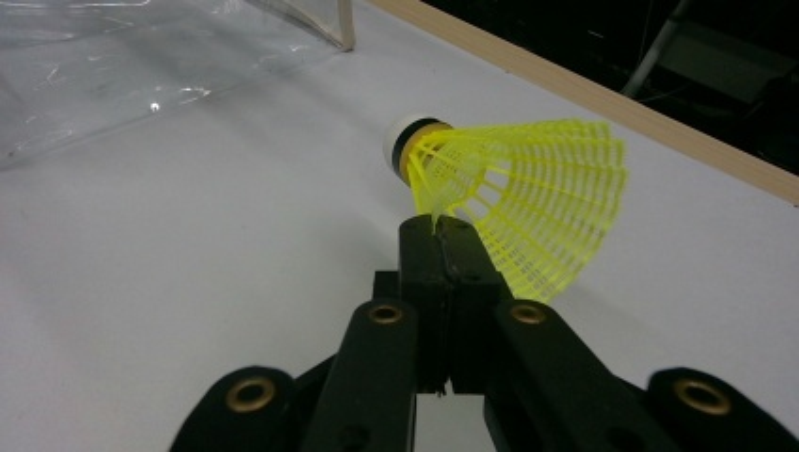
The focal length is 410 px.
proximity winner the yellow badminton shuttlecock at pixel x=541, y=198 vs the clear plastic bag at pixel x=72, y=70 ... The yellow badminton shuttlecock
